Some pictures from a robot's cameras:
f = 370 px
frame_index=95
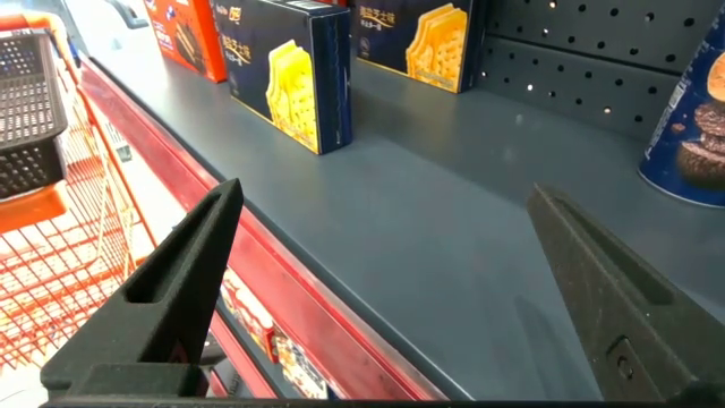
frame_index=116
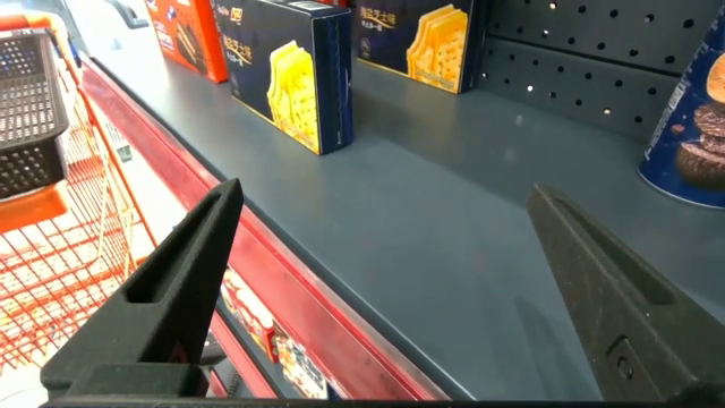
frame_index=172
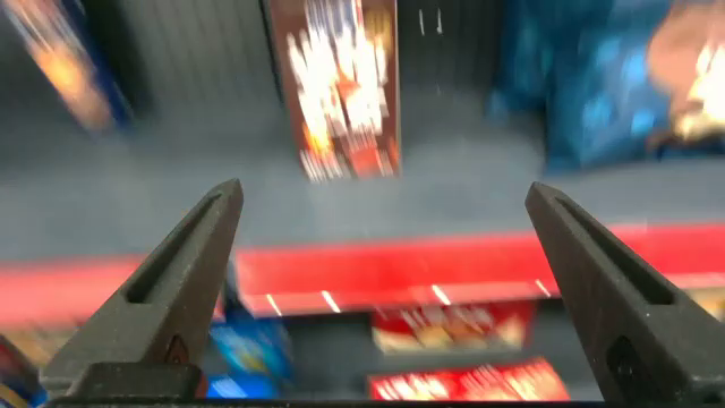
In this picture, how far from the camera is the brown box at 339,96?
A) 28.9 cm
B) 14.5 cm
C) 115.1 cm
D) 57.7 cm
A
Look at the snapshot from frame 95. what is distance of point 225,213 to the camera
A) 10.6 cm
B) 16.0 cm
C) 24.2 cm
A
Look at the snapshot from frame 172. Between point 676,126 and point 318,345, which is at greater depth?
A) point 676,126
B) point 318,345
B
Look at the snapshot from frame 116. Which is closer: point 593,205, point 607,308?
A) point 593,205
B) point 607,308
B
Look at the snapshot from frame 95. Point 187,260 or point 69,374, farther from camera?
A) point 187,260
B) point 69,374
A
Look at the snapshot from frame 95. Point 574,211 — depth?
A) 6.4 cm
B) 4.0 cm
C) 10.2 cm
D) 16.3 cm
C
